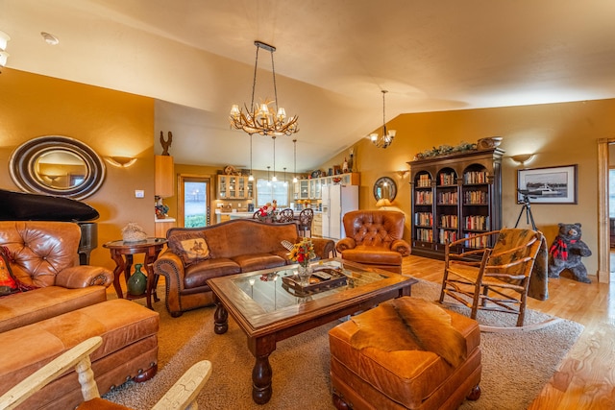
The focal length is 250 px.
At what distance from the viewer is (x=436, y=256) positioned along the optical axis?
502cm

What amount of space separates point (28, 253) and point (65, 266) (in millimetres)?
281

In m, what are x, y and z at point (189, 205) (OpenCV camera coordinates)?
(-3.35, 0.00, 7.20)

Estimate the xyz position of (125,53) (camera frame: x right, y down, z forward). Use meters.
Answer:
(-2.35, -1.96, 3.27)

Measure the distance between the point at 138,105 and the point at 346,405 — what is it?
191 inches

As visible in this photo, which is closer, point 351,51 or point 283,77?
point 351,51

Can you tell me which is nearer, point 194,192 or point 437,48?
point 437,48

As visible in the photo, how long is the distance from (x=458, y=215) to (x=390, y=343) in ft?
13.9

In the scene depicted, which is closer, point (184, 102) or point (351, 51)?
point (351, 51)

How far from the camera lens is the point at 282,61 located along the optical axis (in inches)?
134

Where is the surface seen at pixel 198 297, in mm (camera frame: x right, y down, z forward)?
(-1129, 955, 2617)

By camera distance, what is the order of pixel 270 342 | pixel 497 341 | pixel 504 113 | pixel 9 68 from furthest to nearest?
1. pixel 504 113
2. pixel 9 68
3. pixel 497 341
4. pixel 270 342

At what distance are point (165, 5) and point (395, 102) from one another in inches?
153

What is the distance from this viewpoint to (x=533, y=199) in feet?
13.6

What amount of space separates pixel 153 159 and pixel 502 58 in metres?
4.97

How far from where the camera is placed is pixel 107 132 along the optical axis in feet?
12.7

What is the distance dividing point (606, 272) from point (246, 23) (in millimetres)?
5590

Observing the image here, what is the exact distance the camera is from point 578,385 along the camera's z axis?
1586mm

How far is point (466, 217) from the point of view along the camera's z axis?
15.6 feet

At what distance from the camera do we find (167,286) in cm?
249

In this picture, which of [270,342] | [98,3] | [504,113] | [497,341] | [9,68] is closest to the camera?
[270,342]

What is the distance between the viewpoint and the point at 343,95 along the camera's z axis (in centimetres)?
487

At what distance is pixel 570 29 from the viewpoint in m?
2.01
